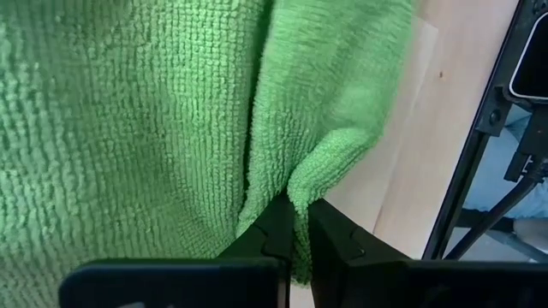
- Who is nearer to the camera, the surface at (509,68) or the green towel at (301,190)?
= green towel at (301,190)
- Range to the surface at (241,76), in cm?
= 10.4
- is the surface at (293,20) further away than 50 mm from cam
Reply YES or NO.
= YES
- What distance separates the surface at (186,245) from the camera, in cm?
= 11.6
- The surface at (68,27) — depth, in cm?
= 8.7
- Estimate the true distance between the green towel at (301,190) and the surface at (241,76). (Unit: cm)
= 4.8
